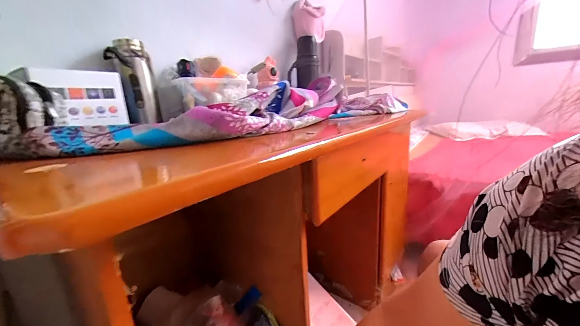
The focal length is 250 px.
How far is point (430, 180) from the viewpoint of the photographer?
100.8cm

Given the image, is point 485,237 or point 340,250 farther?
point 340,250

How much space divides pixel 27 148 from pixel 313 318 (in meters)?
0.80

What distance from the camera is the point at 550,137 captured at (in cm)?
164.5

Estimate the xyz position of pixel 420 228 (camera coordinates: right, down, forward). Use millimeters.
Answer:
(552, 275, 1045)

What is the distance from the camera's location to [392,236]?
1072 millimetres

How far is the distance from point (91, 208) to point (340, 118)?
66.3 centimetres

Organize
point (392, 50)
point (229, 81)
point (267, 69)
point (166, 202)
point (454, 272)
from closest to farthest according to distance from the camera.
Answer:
point (166, 202) < point (454, 272) < point (229, 81) < point (267, 69) < point (392, 50)

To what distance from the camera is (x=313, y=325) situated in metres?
0.77

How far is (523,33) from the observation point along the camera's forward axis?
187.7 cm

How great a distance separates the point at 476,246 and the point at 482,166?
1844mm

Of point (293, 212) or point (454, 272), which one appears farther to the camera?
point (293, 212)

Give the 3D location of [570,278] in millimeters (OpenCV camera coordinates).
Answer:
(171, 71, 151)

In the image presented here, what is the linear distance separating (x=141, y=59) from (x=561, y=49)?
2.80 metres

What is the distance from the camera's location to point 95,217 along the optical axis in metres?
0.16

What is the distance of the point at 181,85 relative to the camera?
0.60 meters

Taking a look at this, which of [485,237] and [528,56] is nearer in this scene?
[485,237]

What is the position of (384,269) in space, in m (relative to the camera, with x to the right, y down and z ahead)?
(0.409, 0.461, 1.073)

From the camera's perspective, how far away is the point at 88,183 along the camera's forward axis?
1.427 feet

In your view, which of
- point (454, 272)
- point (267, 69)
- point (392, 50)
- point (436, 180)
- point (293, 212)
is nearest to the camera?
point (454, 272)

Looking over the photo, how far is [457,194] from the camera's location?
95.5 centimetres

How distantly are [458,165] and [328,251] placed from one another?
122.9 cm

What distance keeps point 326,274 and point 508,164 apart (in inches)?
60.50
